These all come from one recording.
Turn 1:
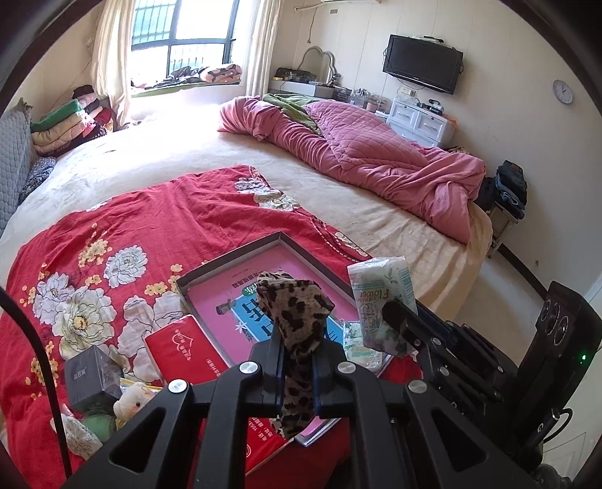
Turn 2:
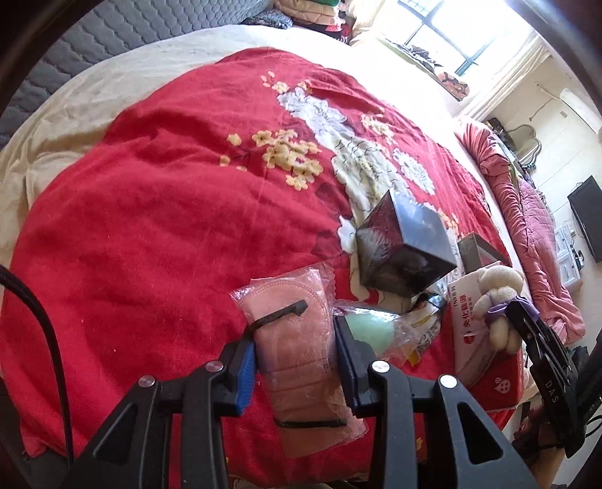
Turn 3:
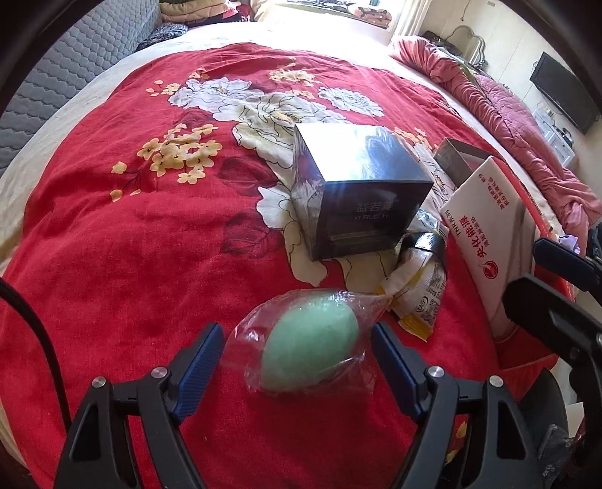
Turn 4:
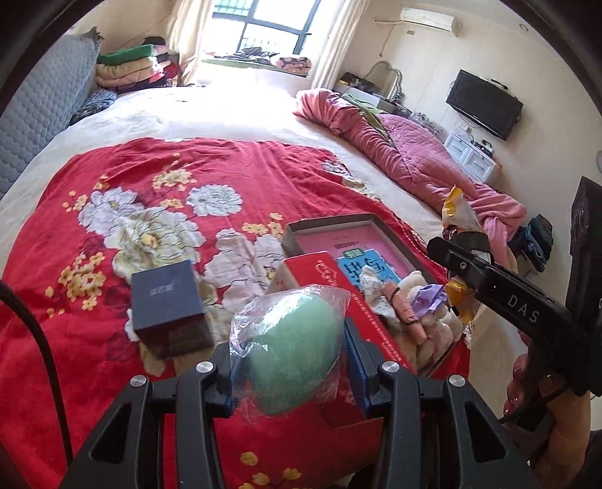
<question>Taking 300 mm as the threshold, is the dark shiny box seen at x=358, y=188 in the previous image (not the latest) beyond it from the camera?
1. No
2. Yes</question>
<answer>1. No</answer>
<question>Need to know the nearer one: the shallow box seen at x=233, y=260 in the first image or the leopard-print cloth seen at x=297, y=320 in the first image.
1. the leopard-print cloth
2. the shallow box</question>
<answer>1. the leopard-print cloth</answer>
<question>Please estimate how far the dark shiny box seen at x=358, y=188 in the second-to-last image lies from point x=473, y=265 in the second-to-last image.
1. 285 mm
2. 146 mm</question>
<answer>2. 146 mm</answer>
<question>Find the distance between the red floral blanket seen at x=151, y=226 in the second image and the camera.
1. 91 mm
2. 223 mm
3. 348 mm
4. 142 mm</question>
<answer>4. 142 mm</answer>
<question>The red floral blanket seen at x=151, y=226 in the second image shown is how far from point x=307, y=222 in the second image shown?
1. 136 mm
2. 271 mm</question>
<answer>1. 136 mm</answer>
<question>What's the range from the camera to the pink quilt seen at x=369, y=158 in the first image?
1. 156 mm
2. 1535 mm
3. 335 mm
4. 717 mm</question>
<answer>4. 717 mm</answer>
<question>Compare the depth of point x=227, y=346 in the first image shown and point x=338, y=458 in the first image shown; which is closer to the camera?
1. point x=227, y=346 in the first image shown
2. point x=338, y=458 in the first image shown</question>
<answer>2. point x=338, y=458 in the first image shown</answer>
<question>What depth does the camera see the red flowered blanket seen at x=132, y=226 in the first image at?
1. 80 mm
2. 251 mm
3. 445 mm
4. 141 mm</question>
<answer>3. 445 mm</answer>
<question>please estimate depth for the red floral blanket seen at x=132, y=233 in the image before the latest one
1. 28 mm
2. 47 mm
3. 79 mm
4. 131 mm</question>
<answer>4. 131 mm</answer>
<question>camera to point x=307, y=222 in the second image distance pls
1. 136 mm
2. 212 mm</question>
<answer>2. 212 mm</answer>
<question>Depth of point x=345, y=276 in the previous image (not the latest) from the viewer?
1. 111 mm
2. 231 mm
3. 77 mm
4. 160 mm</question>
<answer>4. 160 mm</answer>
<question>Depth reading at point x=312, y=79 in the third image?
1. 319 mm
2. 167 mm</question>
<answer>1. 319 mm</answer>
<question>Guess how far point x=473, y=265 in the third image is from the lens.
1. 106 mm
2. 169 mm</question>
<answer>2. 169 mm</answer>
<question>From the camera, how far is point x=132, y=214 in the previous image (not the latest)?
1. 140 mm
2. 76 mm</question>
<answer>1. 140 mm</answer>
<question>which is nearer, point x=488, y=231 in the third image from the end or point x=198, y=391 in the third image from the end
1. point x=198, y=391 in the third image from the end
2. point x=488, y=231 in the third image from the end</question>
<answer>1. point x=198, y=391 in the third image from the end</answer>
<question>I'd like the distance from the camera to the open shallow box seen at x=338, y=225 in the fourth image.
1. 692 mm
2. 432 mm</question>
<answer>2. 432 mm</answer>
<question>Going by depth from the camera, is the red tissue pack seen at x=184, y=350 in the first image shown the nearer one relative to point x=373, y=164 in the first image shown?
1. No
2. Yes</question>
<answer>2. Yes</answer>
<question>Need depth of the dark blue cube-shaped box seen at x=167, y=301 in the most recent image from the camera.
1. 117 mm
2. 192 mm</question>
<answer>2. 192 mm</answer>
